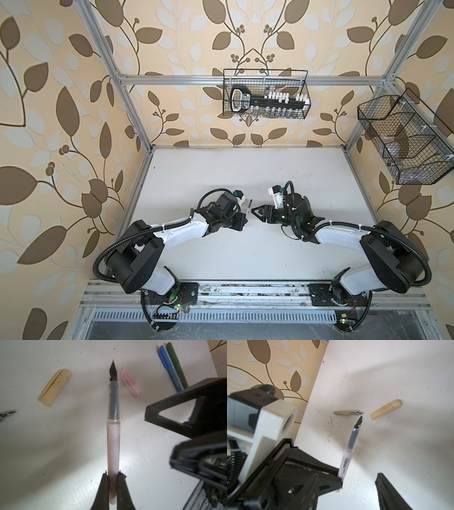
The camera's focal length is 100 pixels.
[request] Estimate the real-world distance between the uncapped tan pen near <346, 412> and the tan cap near <386, 409>.
[reply] 11.6 cm.
[request] If I'm looking through this camera, how far away is the spot at pixel <318, 462>?
[reply] 15.1 cm.
[request] From this vantage point, how far off is the tan cap near <386, 409>?
[reply] 17.8 cm.
